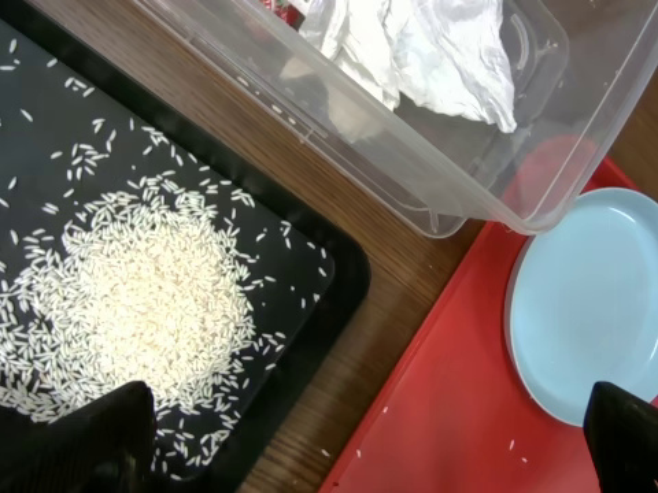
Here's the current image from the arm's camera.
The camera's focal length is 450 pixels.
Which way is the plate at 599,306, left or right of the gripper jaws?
Right.
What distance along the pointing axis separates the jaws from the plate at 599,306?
231 mm.
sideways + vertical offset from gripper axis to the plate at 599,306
Right by 183 mm and down by 128 mm.
